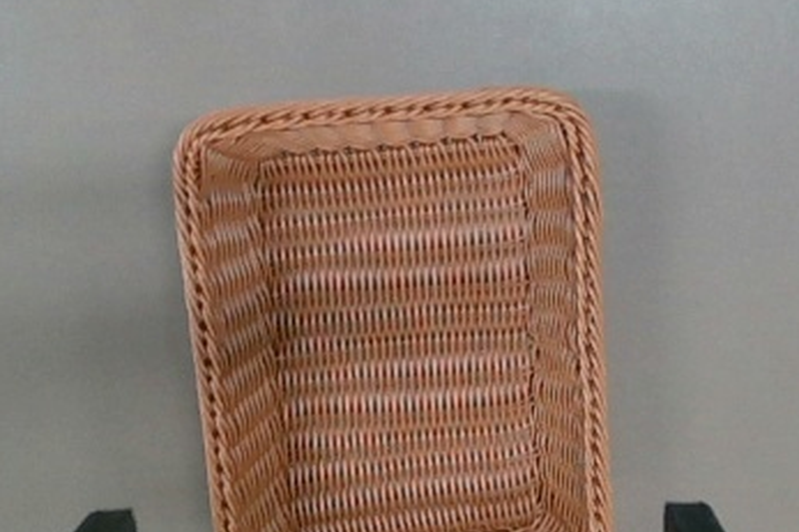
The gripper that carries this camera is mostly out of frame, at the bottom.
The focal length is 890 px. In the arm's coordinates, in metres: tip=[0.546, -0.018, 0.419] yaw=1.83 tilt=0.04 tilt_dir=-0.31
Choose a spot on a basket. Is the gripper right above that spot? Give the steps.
Basket: at (392, 252)
Spot straight below the gripper: (450, 196)
Offset right in the image ~ -0.038 m
Offset up in the image ~ -0.035 m
Image right, in the arm's axes = (cos(yaw), sin(yaw)) = (cos(1.83), sin(1.83)) = (-0.256, 0.967)
Image up, in the arm's axes = (-sin(yaw), cos(yaw)) = (-0.967, -0.256)
Move = offset right * image right + offset up * image up = -0.038 * (-0.256, 0.967) + (-0.035) * (-0.967, -0.256) = (0.044, -0.028) m
New position = tip + move = (0.546, -0.018) + (0.044, -0.028) = (0.590, -0.046) m
Distance to move = sqrt(0.044**2 + (-0.028)**2) = 0.052 m
Lined up (within 0.02 m)? 0.052 >= 0.02, so no
